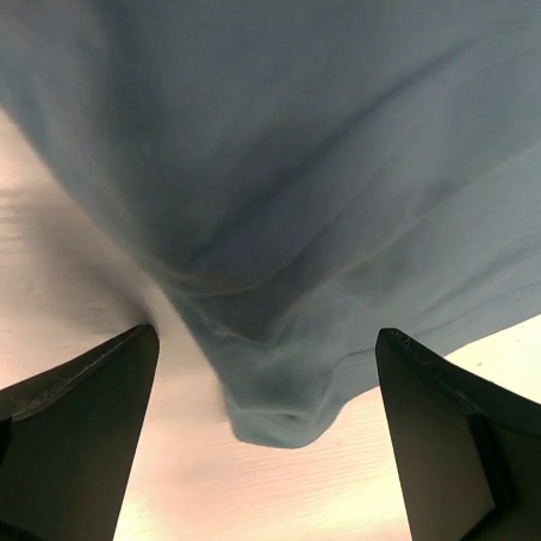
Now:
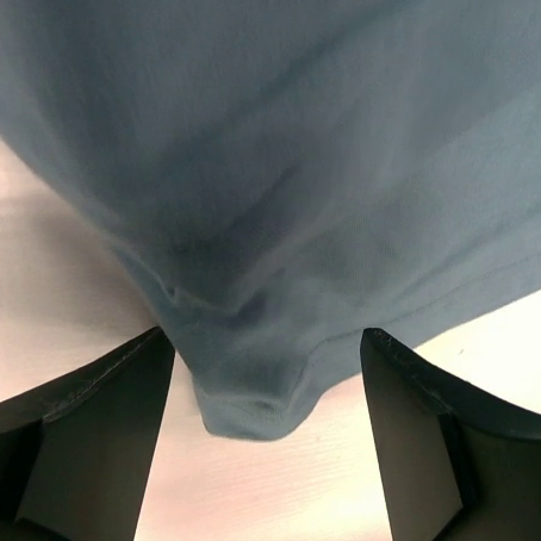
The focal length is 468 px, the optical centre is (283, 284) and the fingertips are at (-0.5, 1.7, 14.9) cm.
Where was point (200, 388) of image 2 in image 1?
[232, 402]
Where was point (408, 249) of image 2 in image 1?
[429, 272]
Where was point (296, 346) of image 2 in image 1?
[320, 361]
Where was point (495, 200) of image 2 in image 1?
[512, 226]
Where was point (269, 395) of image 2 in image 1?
[296, 407]
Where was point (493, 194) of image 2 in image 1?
[511, 220]
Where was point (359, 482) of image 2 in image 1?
[379, 483]
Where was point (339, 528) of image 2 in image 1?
[357, 527]
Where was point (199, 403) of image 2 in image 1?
[229, 413]
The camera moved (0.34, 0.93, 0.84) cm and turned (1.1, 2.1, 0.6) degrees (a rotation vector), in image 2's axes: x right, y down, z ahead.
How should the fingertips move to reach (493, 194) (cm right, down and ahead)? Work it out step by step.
In image 1: (511, 220)
Lens distortion: small
With the camera's turn undone = (511, 220) rotated by (-1.1, -2.1, -0.6) degrees = (489, 228)
Shift in y = 228 - 194 = 34 px
Pixels from centre = 228 - 284 = -56 px
Depth = (focal length * move down - pixels from centre * move ahead) / shift = (468 * 0.93 - (-56) * 0.84) / 34 = (435.24 - (-47.04)) / 34 = 482.28 / 34 = 14.2 cm
Right of the camera = (x - centre x) * depth / focal length = (493 - 283) * 14.2 / 468 = 6.4 cm
Down from the camera = (y - centre y) * depth / focal length = (194 - 284) * 14.2 / 468 = -2.7 cm
Offset = (right, down, depth) - fingertips = (6.4, -2.7, 14.2) - (-0.5, 1.7, 14.9) = (6.9, -4.4, -0.7) cm
Would closing now pinch that exact spot? no
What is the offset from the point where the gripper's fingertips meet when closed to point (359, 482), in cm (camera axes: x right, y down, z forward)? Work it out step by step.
In image 1: (379, 483)
Lens distortion: small
With the camera's turn undone = (379, 483) rotated by (-1.1, -2.1, -0.6) degrees = (364, 491)
Shift in y = 491 - 482 = 9 px, too small to triangulate
Estimated depth ~ 25.2 cm
Right of the camera = (x - centre x) * depth / focal length = (359 - 283) * 25.2 / 468 = 4.1 cm
Down from the camera = (y - centre y) * depth / focal length = (482 - 284) * 25.2 / 468 = 10.7 cm
Offset = (right, down, depth) - fingertips = (4.1, 10.7, 25.2) - (-0.5, 1.7, 14.9) = (4.6, 9.0, 10.3) cm
Would closing now pinch that exact spot? no
